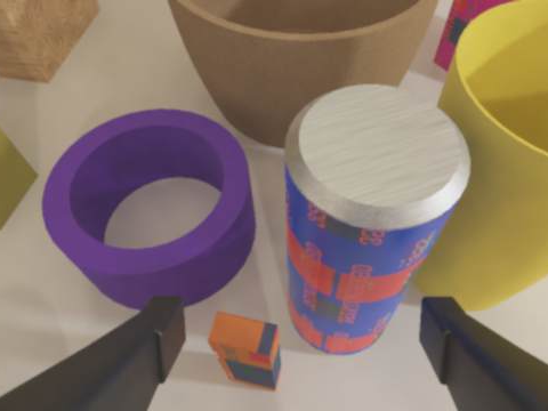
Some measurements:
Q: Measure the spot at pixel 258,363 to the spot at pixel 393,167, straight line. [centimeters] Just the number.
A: 9.7
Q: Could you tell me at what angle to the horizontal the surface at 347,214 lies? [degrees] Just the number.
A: 46
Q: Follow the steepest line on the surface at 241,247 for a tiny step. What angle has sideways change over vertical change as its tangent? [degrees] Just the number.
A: 0
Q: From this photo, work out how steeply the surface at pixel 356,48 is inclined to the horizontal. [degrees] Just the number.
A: 88
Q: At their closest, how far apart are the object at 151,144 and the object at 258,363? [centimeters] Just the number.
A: 3.6
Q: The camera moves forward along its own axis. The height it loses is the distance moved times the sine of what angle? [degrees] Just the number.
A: 57
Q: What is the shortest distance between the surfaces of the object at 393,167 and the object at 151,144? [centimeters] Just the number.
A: 3.1
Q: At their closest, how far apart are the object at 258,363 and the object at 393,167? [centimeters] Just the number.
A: 1.7
